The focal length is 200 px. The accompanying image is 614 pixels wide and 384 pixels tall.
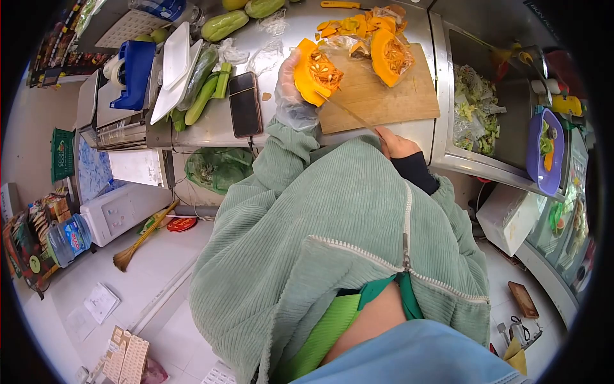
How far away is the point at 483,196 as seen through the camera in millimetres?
930

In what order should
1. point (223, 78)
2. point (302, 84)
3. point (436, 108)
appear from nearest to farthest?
point (302, 84) → point (436, 108) → point (223, 78)

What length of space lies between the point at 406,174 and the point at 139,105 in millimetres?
699

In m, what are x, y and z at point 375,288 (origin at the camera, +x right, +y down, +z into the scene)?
(0.066, 0.083, 0.150)

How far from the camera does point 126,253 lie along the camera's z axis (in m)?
0.999

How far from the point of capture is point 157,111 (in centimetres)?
38.4

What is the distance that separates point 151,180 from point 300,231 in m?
0.600

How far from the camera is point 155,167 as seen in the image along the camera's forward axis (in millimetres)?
501

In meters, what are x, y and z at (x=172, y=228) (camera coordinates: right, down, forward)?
(-1.156, 0.309, 1.476)

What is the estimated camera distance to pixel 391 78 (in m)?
0.322

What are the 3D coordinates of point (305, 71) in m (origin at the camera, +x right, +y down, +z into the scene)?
(0.006, -0.198, 0.275)

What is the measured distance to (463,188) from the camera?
1269 mm

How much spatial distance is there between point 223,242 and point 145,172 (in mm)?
544

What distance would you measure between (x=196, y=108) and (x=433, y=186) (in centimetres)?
57.9

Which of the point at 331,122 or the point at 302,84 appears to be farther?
the point at 331,122

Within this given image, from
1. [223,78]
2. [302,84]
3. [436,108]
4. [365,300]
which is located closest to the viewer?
[365,300]

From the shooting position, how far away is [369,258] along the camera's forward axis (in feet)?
0.491

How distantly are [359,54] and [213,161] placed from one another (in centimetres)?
118.7

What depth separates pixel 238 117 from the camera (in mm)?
635

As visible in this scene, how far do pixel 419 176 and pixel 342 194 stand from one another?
169 mm

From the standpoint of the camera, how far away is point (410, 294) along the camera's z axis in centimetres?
15.4

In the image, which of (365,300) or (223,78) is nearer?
(365,300)

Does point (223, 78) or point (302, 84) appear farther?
point (223, 78)
